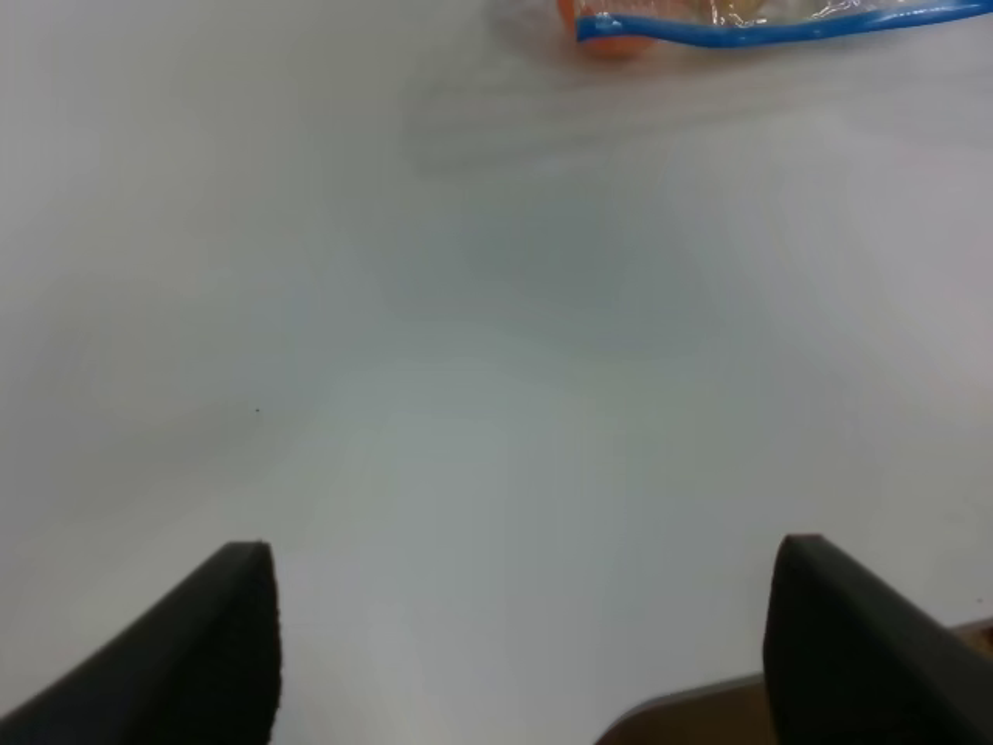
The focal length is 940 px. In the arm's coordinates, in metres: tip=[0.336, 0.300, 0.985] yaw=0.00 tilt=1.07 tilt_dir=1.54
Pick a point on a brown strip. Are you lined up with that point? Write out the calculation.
Brown strip: at (697, 717)
Where the gripper would land if lowered straight down: below the picture
Gap right in the picture ≈ 0.080 m
Gap up in the picture ≈ 0.062 m
Picture right, in the arm's axes = (cos(yaw), sin(yaw)) = (cos(0.00), sin(0.00)) = (1.000, 0.000)
Picture up, in the arm's axes = (-sin(yaw), cos(yaw)) = (0.000, 1.000)
Move = gap right × picture right + gap up × picture up = 0.080 × (1.000, 0.000) + 0.062 × (0.000, 1.000) = (0.080, 0.062) m
New position = tip + move = (0.336, 0.300) + (0.080, 0.062) = (0.416, 0.362) m
Length of the move = √(0.080² + 0.062²) = 0.101 m
Lined up (within 0.02 m)? 0.101 ≥ 0.02, so no
